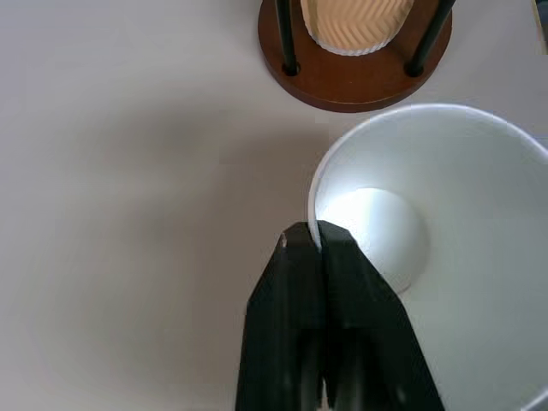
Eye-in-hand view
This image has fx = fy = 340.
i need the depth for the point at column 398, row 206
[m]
0.146 meters
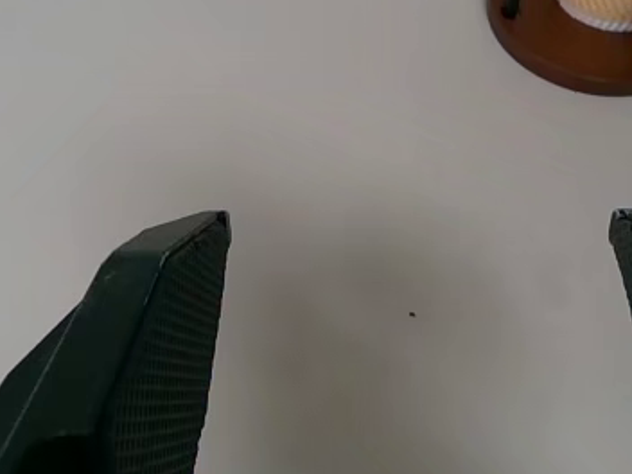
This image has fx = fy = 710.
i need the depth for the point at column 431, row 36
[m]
0.321 meters
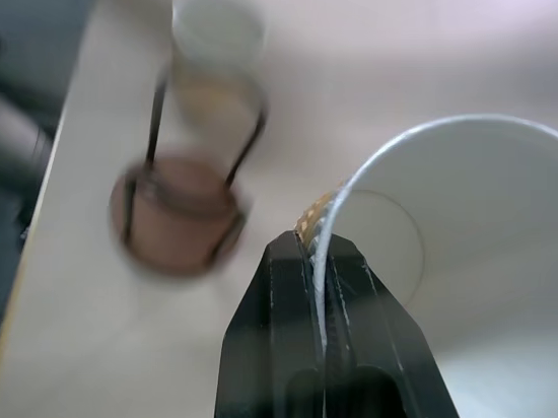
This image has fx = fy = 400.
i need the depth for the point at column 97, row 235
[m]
0.285 meters
